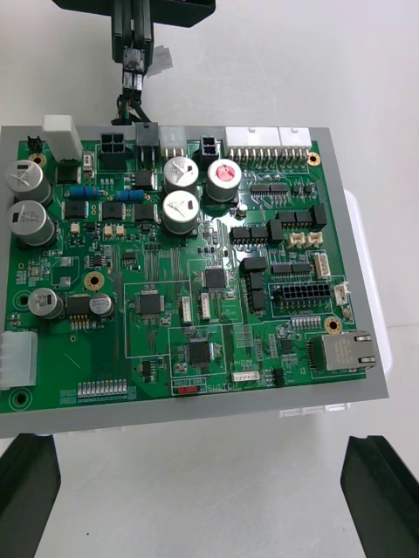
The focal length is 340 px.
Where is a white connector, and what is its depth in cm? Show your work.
Location: (17, 359)
Edge pixels: (18, 332), (18, 386)
Apparent size = 386 - 332 = 54 px
Physical size ≈ 2.3 cm
Distance = focal length · physical size / apparent size = 340 · 2.3 / 54 = 14.5 cm
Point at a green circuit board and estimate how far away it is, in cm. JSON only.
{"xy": [131, 351], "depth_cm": 16.1}
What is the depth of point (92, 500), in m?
0.28
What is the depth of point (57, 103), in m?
0.38
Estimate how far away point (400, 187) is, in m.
0.40
